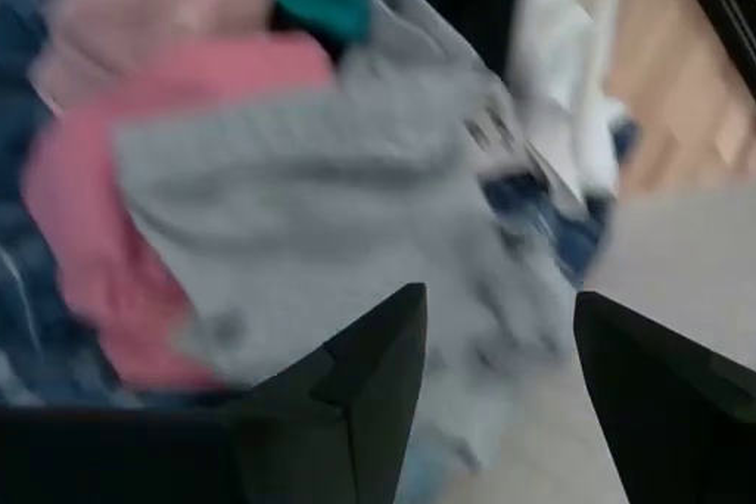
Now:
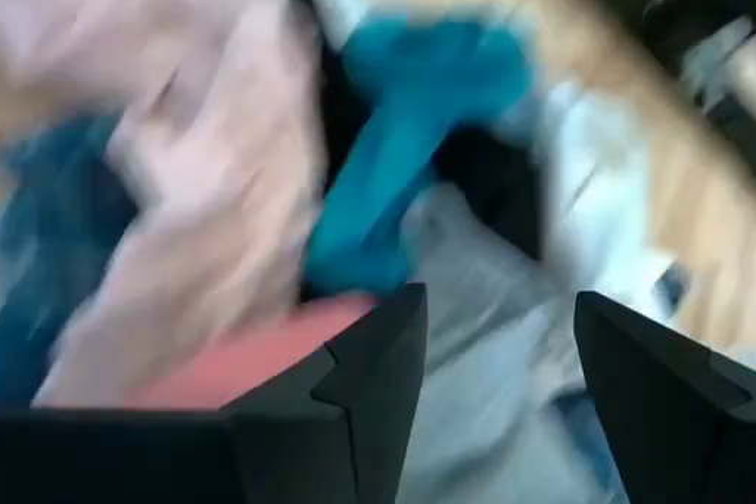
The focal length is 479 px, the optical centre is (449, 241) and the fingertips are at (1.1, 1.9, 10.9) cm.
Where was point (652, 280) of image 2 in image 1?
[602, 122]
